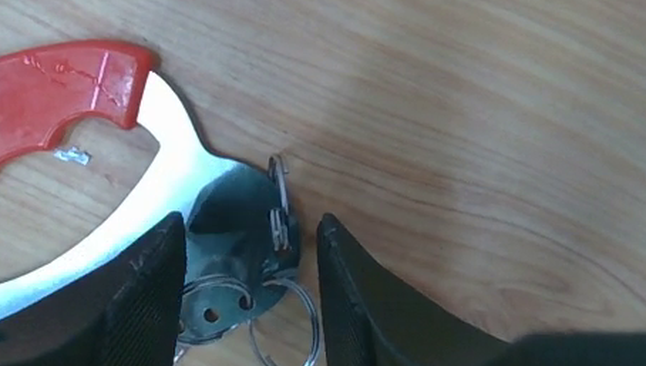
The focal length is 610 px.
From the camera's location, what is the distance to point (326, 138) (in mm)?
148

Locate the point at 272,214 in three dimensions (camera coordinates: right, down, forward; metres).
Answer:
(-0.013, 0.008, 0.151)

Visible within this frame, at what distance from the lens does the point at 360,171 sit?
149 mm

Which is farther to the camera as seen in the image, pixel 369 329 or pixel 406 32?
pixel 406 32

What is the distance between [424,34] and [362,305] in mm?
74

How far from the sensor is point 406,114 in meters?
0.145

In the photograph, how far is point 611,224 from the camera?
0.147 metres

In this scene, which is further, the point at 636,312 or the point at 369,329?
the point at 636,312

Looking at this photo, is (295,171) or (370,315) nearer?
(370,315)

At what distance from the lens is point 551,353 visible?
0.034 meters

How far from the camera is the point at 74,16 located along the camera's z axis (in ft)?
0.481

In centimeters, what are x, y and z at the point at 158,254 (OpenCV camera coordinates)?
(-3.1, 1.3, 11.3)

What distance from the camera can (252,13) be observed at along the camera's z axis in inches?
5.63

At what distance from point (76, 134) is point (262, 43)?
5.5cm

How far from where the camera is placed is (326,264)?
12.4 centimetres

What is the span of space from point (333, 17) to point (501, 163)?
0.170ft

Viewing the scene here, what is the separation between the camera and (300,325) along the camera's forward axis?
0.160 metres

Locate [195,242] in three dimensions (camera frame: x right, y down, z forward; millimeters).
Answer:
(-33, 15, 155)

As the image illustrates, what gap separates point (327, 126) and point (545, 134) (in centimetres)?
5.0

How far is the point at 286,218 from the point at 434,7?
6.1 cm
